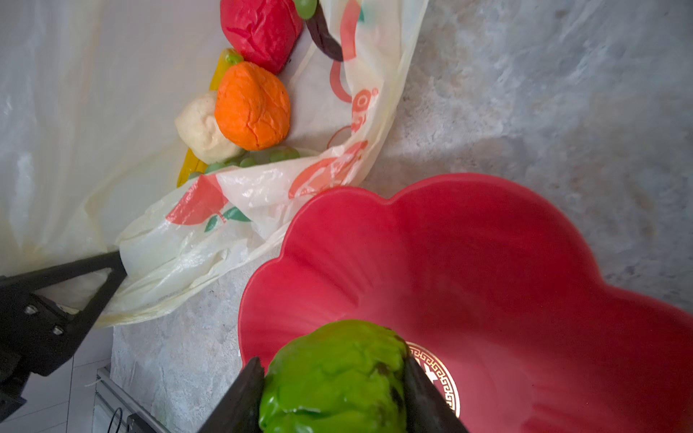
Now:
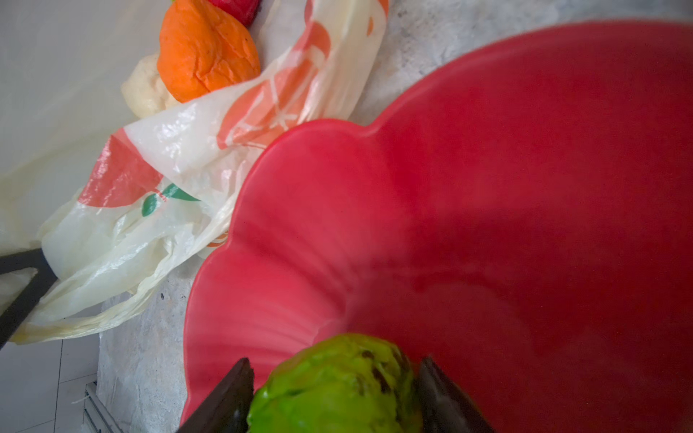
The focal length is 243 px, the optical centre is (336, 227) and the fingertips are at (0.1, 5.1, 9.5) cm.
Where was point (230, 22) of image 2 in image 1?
[272, 80]
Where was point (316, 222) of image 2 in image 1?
[345, 249]
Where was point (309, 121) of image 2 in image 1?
[347, 185]
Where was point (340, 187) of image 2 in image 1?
[364, 227]
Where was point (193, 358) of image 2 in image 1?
[246, 338]
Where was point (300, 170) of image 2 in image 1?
[337, 214]
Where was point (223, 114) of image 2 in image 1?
[294, 177]
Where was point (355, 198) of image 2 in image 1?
[374, 235]
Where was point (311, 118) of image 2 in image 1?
[349, 183]
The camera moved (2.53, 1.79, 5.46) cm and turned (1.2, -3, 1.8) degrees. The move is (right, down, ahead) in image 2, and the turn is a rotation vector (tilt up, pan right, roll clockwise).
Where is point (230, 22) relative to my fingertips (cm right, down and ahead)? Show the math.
Same point in image 1: (272, 80)
Lens distortion: small
Corrected for the turn = (272, 80) rotated by (-1.2, 3, -1.8) degrees = (282, 90)
Parallax in y = 90 − 22 = 68 px
Pixels from centre = 90 − 227 = -137 px
Depth = (focal length × move down − pixels from centre × move ahead) ÷ parallax = (243 × 1.79 − (-137) × 5.46) ÷ 68 = (434.97 − (-748.02)) ÷ 68 = 1182.99 ÷ 68 = 17.4 cm
Right of the camera ≈ -7.6 cm
Down from the camera ≈ -13.7 cm
From the fingertips = (right, down, depth) − fingertips = (-7.6, -13.7, 17.4) − (0.1, 5.1, 9.5) = (-7.7, -18.8, 7.9) cm
If I closed now, would that point be between the fingertips? no
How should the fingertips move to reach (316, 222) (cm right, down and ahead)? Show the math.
Same point in image 1: (345, 249)
Lens distortion: small
Corrected for the turn = (345, 249) rotated by (-1.2, 3, -1.8) degrees = (359, 254)
Parallax in x = 359 − 316 = 43 px
Pixels from centre = 359 − 336 = 23 px
Depth = (focal length × move right − pixels from centre × move ahead) ÷ parallax = (243 × 2.53 − 23 × 5.46) ÷ 43 = (614.79 − 125.58) ÷ 43 = 489.21 ÷ 43 = 11.4 cm
Right of the camera = (x − centre x) × depth ÷ focal length = (316 − 336) × 11.4 ÷ 243 = -0.9 cm
Down from the camera = (y − centre y) × depth ÷ focal length = (222 − 227) × 11.4 ÷ 243 = -0.2 cm
From the fingertips = (right, down, depth) − fingertips = (-0.9, -0.2, 11.4) − (0.1, 5.1, 9.5) = (-1.0, -5.3, 1.9) cm
If I closed now, would that point be between the fingertips? no
